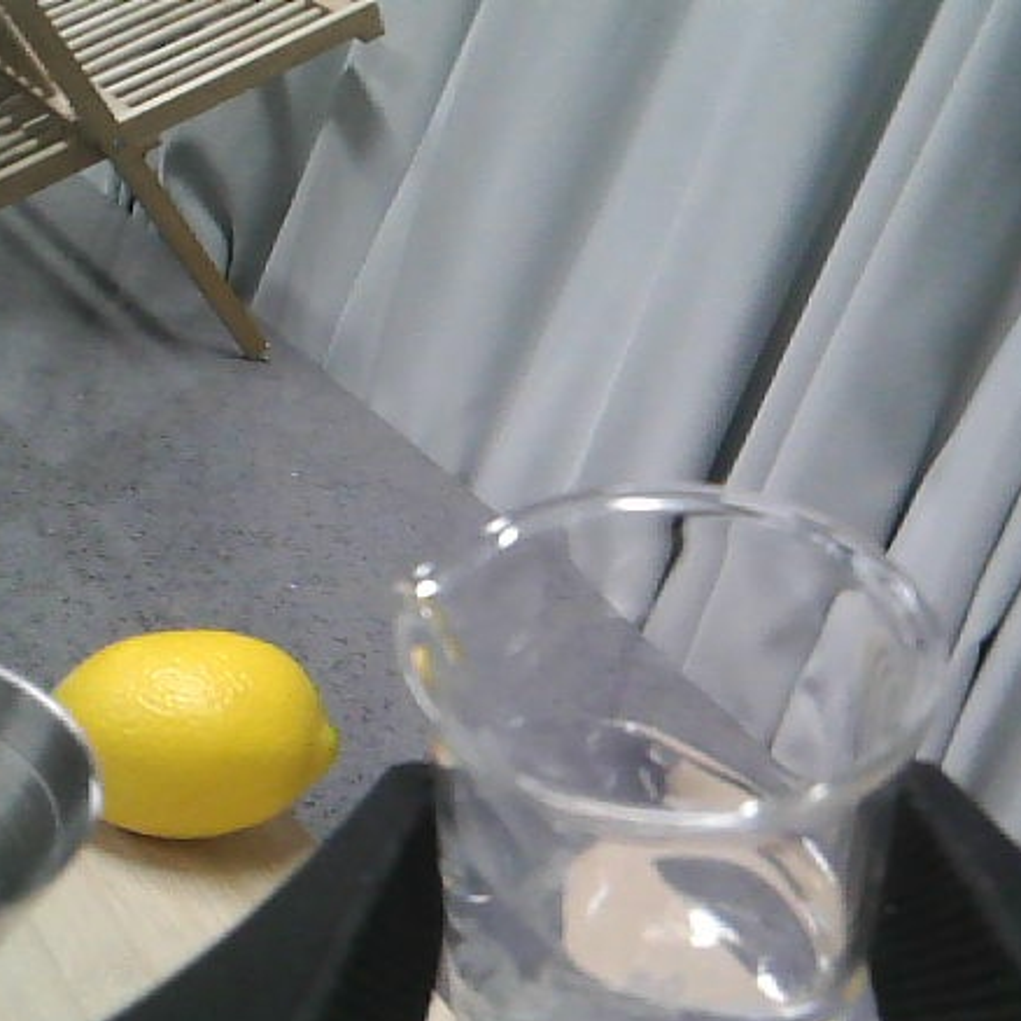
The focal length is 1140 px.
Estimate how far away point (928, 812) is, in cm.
10.1
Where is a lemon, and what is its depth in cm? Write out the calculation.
Pixel: (206, 723)
Endpoints: (165, 633), (241, 828)
Span in the image = √((241 − 165)² + (828 − 633)²) = 209 px
Real span ≈ 6.6 cm
Distance from the camera = focal length × real span ÷ span in the image = 1140 × 6.6 ÷ 209 = 36.0 cm
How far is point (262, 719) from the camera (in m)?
0.349
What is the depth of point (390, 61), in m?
0.846
